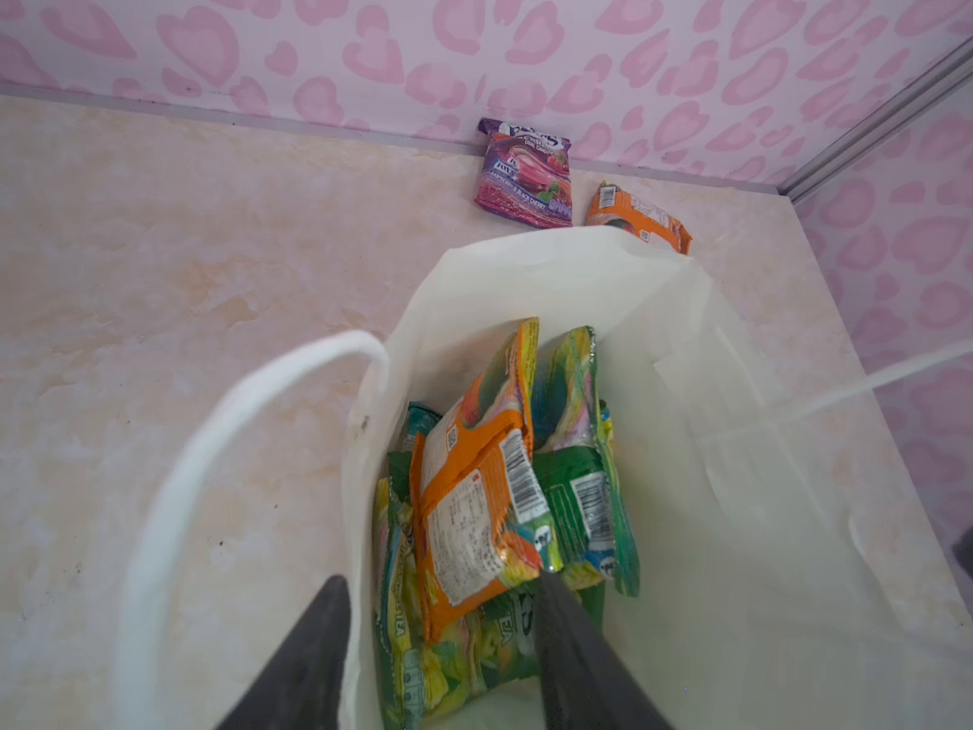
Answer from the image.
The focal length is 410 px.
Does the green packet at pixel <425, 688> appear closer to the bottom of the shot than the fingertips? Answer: yes
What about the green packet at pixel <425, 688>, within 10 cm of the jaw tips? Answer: no
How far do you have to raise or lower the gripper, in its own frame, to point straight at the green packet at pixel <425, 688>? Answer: 17.0 cm down
